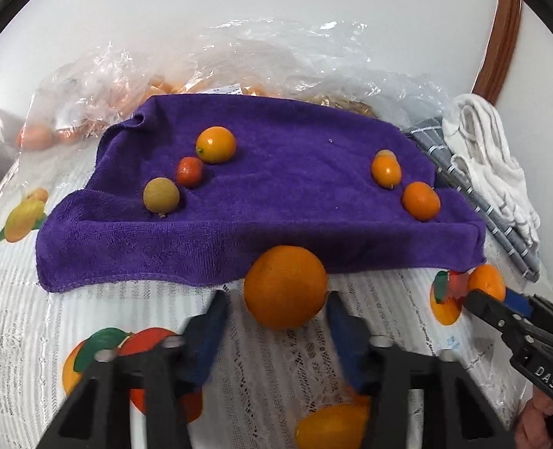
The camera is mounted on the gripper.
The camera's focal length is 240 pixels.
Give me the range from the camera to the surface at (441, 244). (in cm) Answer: Its depth is about 15.9 cm.
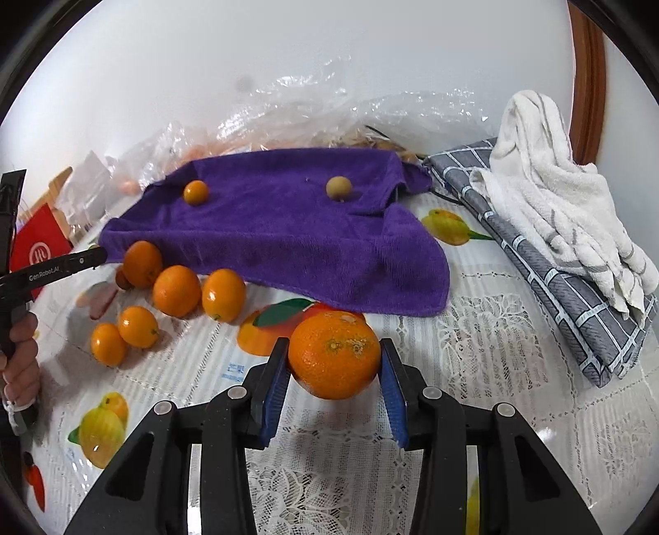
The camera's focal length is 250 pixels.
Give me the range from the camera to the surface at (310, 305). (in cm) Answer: Its depth is about 17.0 cm.
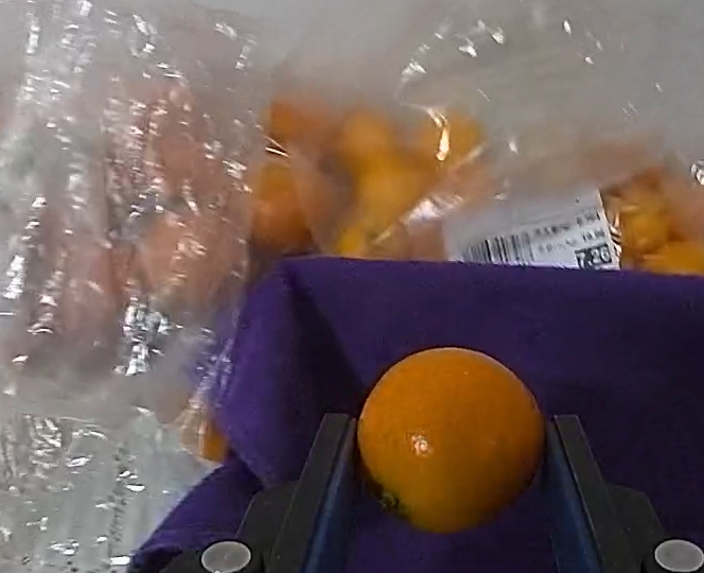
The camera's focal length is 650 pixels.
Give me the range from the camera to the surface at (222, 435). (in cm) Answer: Its depth is about 17.0 cm.
